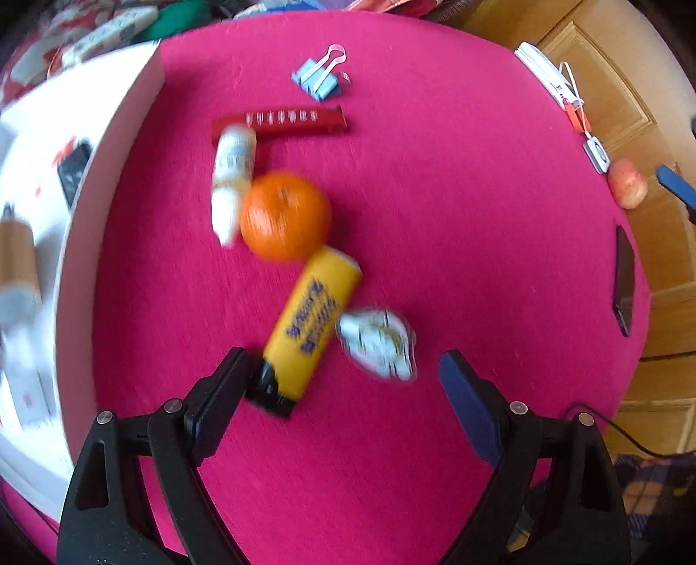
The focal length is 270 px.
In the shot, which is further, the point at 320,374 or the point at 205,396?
the point at 320,374

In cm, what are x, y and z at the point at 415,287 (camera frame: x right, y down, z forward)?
(3.8, 0.2, 14.1)

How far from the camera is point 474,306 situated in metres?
0.148

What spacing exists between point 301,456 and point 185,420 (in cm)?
7.0

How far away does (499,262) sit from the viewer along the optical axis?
160mm

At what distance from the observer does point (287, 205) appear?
0.345 ft

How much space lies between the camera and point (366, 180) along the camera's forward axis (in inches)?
5.72

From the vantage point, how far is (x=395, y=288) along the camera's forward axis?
0.138 m

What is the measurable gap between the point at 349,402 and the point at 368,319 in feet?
0.141

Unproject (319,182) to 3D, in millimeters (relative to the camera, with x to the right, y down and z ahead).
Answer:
(-14, -55, 138)

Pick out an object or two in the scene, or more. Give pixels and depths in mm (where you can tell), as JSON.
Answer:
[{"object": "orange", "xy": [285, 215], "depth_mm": 105}, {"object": "small charm", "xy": [376, 341], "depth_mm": 116}, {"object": "red tabletop", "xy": [435, 217], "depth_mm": 152}, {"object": "white tray", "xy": [74, 270]}, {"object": "yellow lighter", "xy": [311, 333], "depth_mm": 111}]

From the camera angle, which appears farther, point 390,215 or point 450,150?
point 450,150

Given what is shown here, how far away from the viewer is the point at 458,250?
15.2cm

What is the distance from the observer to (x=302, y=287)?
11.5 centimetres

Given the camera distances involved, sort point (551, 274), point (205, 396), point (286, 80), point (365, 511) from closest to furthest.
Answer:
point (205, 396), point (365, 511), point (286, 80), point (551, 274)

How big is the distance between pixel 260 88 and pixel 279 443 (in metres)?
0.214

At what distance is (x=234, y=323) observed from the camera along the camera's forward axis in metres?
0.115

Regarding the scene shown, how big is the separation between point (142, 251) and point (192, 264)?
3.2 centimetres
